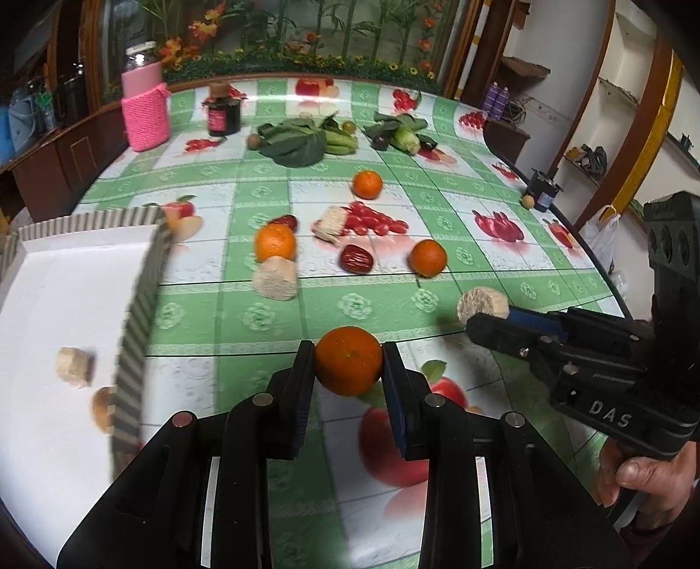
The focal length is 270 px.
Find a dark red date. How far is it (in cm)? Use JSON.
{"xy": [357, 258], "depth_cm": 20.2}
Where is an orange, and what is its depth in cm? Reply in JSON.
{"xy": [348, 359], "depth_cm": 10.4}
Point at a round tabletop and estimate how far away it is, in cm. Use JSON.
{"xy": [245, 324], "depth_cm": 17.0}
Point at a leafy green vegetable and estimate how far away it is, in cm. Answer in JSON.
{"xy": [405, 138], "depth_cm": 37.7}
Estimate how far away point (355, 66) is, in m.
0.97
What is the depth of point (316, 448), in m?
0.13
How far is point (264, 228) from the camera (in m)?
0.19
